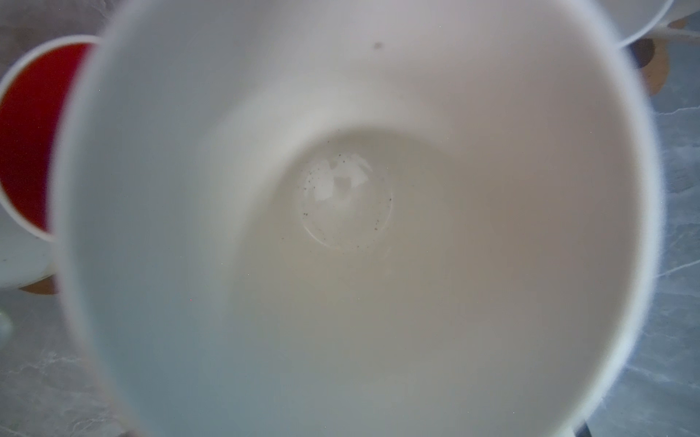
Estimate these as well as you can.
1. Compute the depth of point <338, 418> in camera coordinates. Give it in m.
The depth is 0.062 meters.
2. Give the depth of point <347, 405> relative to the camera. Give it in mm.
I'd estimate 70 millimeters.
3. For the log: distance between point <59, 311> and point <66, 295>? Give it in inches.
Approximately 9.1 inches.
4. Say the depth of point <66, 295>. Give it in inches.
I'd say 1.8 inches.
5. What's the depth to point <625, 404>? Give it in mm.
Approximately 183 millimeters.
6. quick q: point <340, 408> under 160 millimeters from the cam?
Yes
